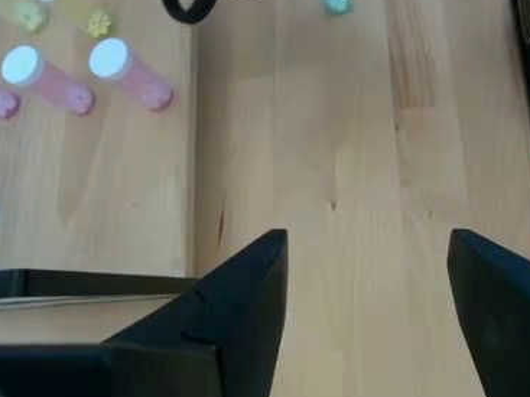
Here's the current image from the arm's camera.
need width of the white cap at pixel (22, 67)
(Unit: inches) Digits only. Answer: 1.1
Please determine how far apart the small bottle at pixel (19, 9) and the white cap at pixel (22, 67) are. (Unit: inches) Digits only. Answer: 4.3
